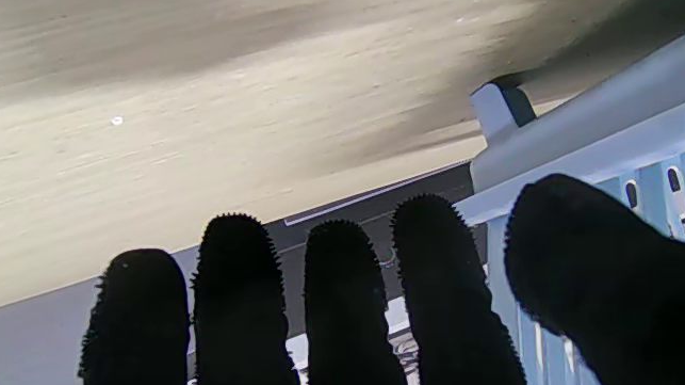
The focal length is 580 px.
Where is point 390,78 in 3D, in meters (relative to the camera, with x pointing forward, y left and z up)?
(0.242, -0.020, 0.046)

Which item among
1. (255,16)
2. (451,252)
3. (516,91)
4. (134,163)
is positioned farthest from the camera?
(516,91)

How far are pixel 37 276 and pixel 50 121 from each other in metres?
0.25

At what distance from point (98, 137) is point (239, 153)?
8.2 cm

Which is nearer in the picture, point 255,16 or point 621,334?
point 621,334

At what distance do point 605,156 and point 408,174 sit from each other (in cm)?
31.0

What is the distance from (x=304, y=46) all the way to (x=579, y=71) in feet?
0.74

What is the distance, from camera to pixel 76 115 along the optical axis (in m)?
0.18

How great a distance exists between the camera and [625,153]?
0.643 feet

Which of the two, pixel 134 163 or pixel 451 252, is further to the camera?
pixel 134 163

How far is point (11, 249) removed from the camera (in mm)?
294

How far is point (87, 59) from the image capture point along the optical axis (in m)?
0.15

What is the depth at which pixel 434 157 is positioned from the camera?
46.3cm

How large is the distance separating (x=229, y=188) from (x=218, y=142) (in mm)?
87

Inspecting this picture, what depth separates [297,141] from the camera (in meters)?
0.29

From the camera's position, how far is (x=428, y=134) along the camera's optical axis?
372 mm

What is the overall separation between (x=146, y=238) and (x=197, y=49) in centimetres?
24.4

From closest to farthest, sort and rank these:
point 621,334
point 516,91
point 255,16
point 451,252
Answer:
point 621,334
point 451,252
point 255,16
point 516,91

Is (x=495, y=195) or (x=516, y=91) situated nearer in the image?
(x=495, y=195)

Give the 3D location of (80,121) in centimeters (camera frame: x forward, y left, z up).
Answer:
(18.0, 7.9, 2.1)

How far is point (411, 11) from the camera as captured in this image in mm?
187

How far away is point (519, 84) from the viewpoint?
1.074 ft

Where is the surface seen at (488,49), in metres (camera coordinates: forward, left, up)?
(0.251, -0.062, 0.060)
